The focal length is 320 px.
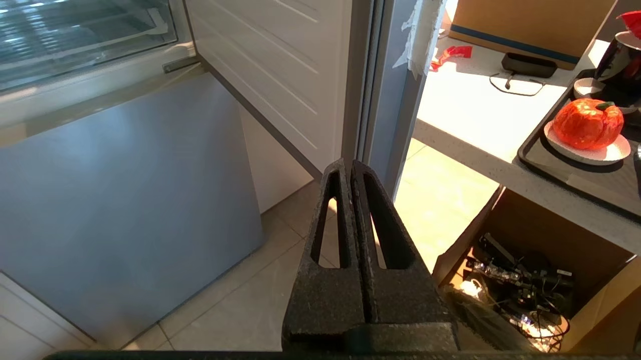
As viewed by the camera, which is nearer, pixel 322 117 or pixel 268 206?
pixel 322 117

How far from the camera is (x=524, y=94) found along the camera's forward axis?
592mm

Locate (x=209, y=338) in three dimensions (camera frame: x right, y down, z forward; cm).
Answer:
(-38.3, 54.1, 108.8)

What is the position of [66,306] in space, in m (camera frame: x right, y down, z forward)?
(-0.662, 0.327, 0.824)

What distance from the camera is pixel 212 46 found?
2.145 ft

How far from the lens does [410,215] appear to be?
4.809 feet

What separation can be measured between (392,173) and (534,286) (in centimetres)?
103.4

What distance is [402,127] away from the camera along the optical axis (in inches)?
15.60

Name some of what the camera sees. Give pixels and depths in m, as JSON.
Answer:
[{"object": "cardboard box", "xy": [590, 260], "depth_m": 1.106}, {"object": "dark tray", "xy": [561, 172], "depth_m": 0.434}]

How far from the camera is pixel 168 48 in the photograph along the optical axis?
73.8cm

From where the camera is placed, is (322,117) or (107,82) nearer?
(322,117)

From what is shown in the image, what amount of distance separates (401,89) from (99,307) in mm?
1013

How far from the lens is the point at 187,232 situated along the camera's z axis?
0.981 m

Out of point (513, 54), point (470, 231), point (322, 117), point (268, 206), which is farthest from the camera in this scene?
point (268, 206)

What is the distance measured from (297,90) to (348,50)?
5.10 inches

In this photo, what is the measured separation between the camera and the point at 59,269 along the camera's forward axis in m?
0.757

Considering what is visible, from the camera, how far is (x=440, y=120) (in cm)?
53.4

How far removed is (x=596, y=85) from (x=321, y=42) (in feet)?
1.826
